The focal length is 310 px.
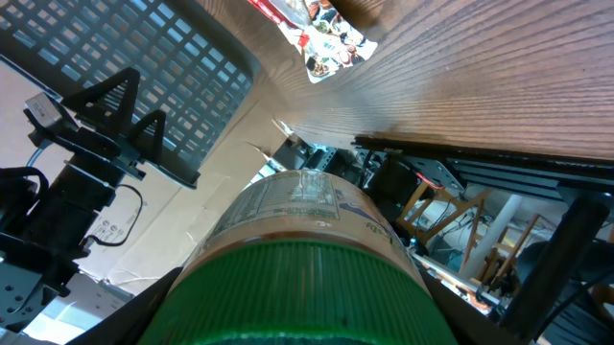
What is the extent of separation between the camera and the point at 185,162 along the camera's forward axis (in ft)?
1.921

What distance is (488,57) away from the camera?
9.48 inches

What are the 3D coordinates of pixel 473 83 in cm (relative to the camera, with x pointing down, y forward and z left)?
(-7.8, 27.6, -15.1)

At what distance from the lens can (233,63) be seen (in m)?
0.591

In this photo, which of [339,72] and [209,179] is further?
[209,179]

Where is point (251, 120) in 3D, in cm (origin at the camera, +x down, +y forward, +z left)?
(-17.1, 104.6, 17.6)

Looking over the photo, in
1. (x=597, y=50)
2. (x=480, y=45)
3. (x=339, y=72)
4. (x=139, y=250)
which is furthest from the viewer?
(x=139, y=250)

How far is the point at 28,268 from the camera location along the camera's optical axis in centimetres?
30.4

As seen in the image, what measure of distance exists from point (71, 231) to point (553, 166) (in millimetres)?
492

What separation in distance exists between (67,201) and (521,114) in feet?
1.487

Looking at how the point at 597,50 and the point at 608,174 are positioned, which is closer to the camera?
the point at 597,50

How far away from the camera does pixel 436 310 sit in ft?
0.220

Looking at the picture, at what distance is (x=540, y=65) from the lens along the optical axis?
0.715 ft

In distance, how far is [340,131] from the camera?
0.647 metres

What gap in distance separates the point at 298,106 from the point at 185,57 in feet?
0.833

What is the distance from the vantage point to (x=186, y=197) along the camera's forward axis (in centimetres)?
102.0

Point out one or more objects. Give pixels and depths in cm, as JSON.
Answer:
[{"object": "jar", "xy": [297, 240], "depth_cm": 6.9}]

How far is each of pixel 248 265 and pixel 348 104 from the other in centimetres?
46.6
